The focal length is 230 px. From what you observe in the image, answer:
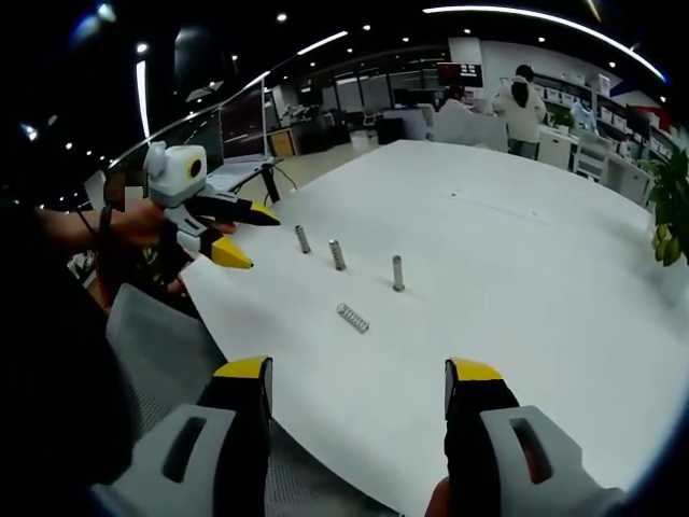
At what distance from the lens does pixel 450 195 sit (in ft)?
1.723

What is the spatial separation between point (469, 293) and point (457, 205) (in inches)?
10.71

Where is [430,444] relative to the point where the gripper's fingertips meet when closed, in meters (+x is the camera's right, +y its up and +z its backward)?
(0.072, -0.117, -0.037)

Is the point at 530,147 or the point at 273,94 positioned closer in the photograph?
the point at 530,147

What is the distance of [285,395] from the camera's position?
0.755ft

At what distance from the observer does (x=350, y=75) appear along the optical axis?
13.776ft

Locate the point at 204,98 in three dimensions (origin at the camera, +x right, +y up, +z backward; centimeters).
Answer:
(-374.6, 413.1, -363.5)

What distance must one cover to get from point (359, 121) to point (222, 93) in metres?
3.712

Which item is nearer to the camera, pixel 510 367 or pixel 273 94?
pixel 510 367

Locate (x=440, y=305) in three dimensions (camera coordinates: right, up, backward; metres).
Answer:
(0.119, -0.057, -0.291)

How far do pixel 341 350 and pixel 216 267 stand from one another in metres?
0.379

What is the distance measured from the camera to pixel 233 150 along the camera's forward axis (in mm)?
640

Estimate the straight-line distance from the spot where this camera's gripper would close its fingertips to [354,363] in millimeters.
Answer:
140

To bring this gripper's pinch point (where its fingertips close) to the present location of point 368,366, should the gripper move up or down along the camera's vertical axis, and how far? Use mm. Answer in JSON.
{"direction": "down", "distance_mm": 59}

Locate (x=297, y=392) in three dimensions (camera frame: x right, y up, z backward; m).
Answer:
(-0.066, -0.152, -0.232)

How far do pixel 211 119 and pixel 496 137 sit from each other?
6.110 meters

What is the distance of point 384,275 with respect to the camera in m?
0.356

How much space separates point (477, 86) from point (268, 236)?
3367 millimetres

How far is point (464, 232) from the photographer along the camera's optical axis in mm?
403

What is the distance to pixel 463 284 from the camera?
0.309 m

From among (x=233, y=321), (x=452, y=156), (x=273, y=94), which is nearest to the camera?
(x=233, y=321)

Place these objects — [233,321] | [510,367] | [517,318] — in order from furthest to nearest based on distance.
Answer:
[233,321], [517,318], [510,367]

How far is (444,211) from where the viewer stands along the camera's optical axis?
47.0 centimetres

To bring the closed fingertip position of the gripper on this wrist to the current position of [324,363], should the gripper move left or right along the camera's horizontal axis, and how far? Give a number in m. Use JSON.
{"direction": "left", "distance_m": 0.039}

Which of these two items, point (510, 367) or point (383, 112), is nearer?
point (510, 367)

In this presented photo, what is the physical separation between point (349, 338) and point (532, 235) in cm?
40.8

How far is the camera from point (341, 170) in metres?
0.812
